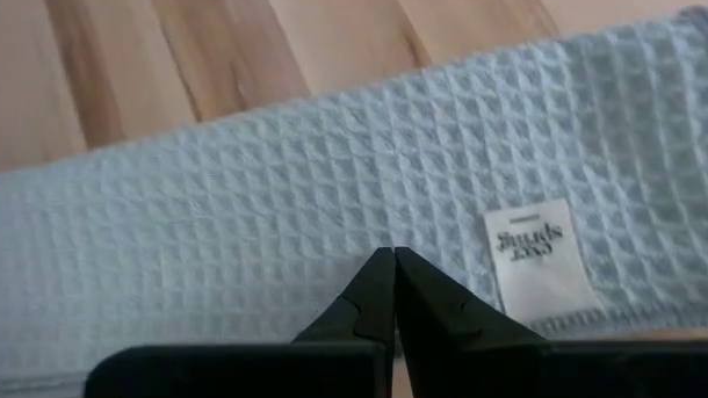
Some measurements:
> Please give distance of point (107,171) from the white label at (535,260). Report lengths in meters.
Roughly 0.151 meters.
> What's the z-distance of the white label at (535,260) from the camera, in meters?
It's about 0.114 meters away.
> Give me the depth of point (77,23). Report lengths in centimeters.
Close to 15.5 centimeters.
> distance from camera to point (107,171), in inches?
The camera is 5.4 inches from point (107,171).
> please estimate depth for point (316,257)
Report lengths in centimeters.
Roughly 12.4 centimeters from the viewpoint.
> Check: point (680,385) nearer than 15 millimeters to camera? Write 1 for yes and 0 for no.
0
